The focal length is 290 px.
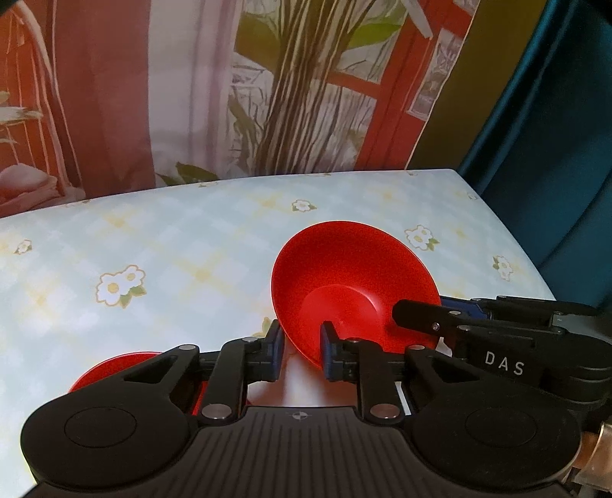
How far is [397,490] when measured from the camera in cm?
3.6

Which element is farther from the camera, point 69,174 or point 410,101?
point 410,101

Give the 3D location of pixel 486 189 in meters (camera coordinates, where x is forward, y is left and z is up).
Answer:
(0.482, -0.388, 0.147)

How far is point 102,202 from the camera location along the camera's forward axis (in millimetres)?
243

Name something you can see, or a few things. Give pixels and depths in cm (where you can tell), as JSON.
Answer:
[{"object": "table", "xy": [172, 245], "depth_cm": 22.6}, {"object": "printed backdrop", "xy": [268, 96], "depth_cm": 28.0}, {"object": "dark blue curtain", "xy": [555, 153]}, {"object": "red bowl", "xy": [356, 276], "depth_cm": 21.4}]

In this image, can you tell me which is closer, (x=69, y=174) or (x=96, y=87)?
(x=96, y=87)

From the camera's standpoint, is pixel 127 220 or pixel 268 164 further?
pixel 268 164

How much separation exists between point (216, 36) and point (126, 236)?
21.1cm

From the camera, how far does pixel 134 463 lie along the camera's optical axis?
0.125 feet

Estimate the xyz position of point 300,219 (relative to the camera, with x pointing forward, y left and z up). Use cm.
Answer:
(27.5, -0.2, 3.9)

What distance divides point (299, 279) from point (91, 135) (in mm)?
287

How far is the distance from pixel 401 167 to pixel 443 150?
0.407ft

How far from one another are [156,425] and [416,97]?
423 mm

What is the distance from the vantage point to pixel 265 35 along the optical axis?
0.220 m

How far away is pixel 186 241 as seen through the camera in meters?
0.232

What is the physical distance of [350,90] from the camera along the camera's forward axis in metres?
0.296

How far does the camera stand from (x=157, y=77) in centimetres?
22.1

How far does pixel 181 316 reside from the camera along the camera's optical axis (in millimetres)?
189
